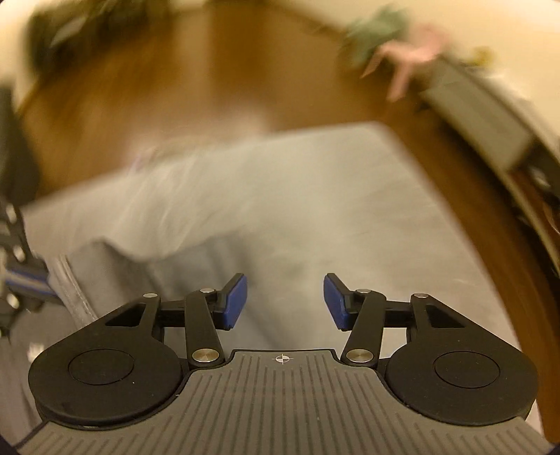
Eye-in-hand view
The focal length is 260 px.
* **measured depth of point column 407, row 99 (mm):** 1388
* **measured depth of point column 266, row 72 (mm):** 1494
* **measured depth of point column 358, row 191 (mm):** 346
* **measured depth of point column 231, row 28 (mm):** 2048
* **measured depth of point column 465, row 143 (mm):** 1173
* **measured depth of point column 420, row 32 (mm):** 1169
